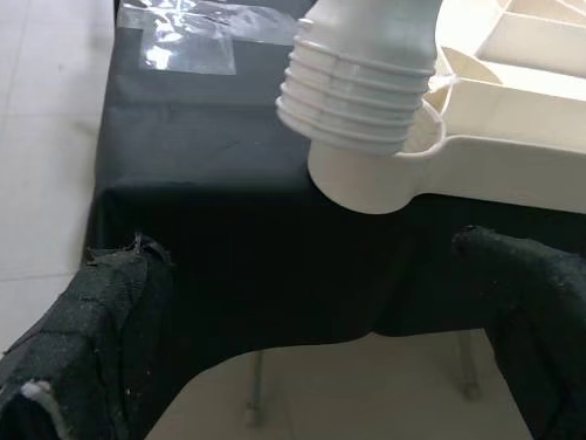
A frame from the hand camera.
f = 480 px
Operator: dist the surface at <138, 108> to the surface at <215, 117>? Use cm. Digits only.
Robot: 3.9
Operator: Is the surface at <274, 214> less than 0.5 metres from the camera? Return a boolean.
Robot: True
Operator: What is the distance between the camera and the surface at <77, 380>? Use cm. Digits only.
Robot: 6.3
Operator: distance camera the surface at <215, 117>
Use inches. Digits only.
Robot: 9.6
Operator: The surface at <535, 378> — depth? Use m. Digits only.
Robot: 0.079
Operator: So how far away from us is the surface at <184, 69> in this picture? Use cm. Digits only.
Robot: 26.7
